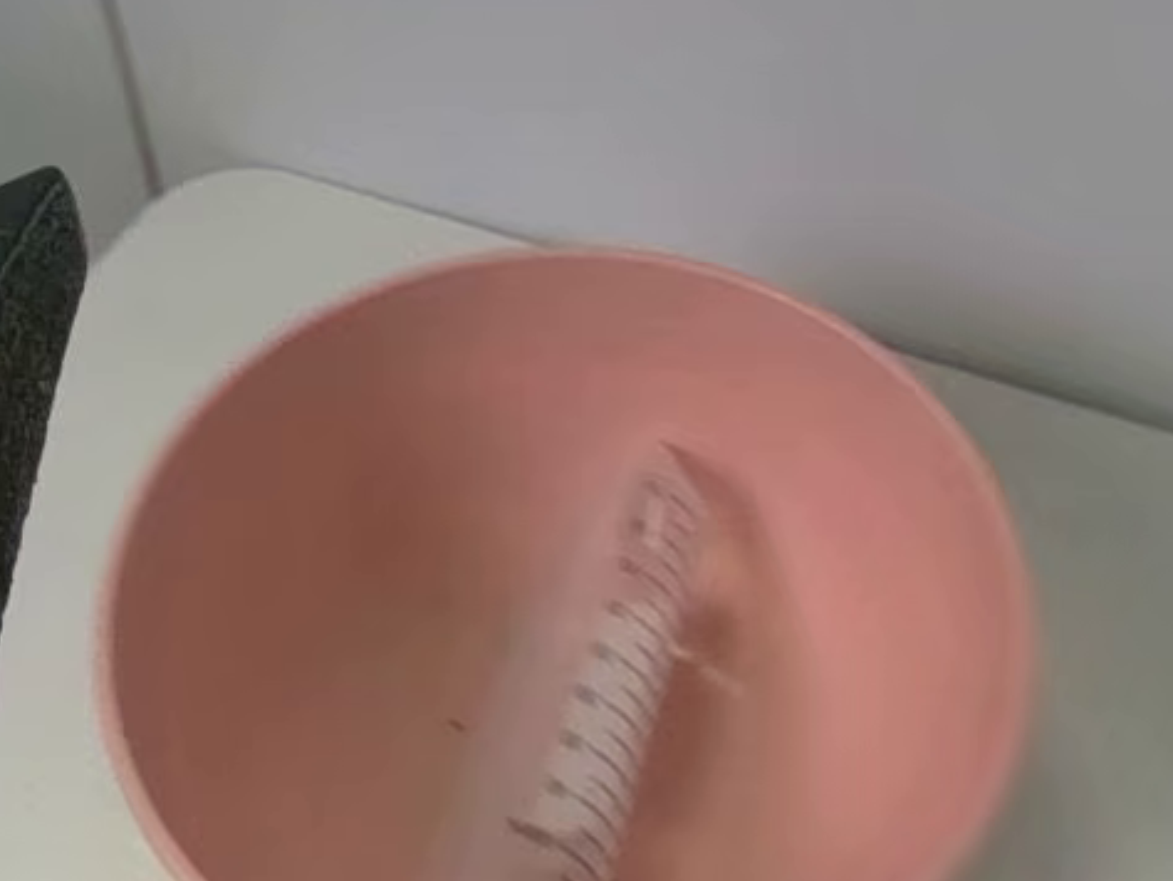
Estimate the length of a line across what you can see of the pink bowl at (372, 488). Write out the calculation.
Actual size ≈ 14.7 cm
Edge pixels: (100, 654), (1030, 654)
Size in pixels = 1030 − 100 = 930 px
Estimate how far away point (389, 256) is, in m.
0.42
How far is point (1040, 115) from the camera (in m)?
0.34
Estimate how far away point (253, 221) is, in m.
0.43
